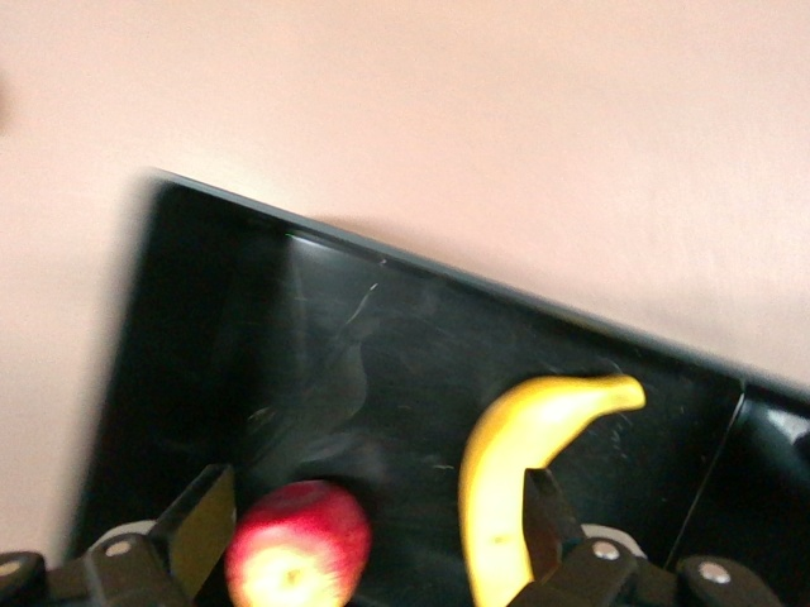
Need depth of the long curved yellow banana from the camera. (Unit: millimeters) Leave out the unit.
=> 259
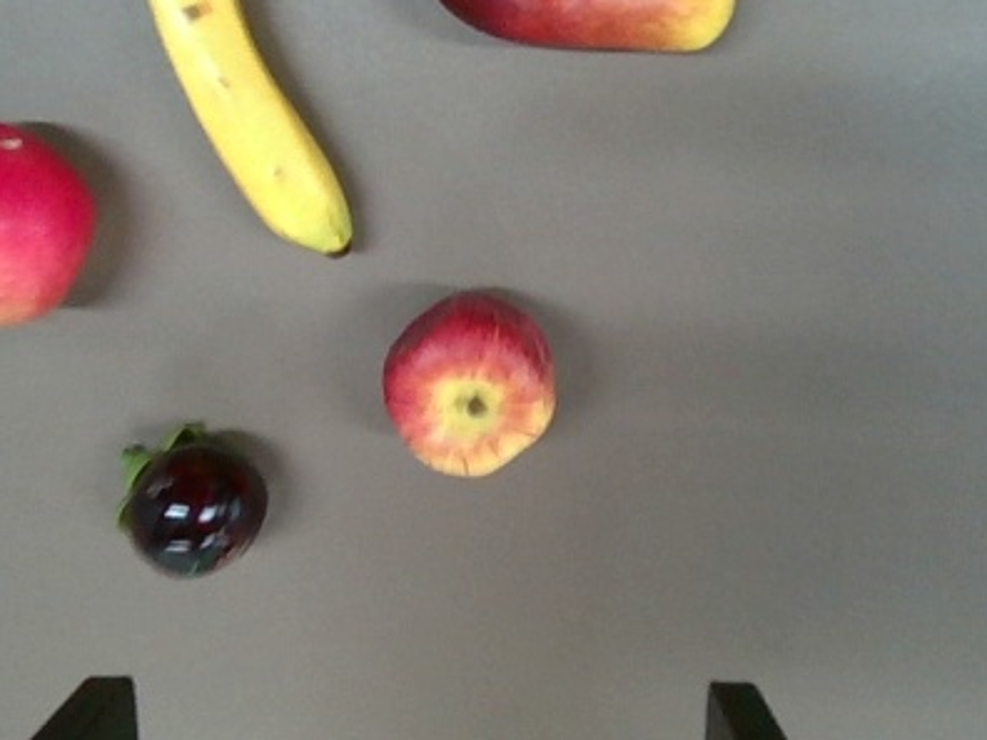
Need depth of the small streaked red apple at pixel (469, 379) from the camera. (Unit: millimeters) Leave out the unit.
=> 373
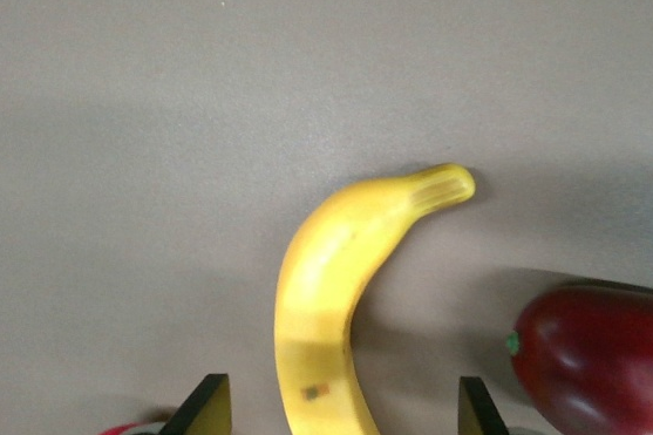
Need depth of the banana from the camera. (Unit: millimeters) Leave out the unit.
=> 187
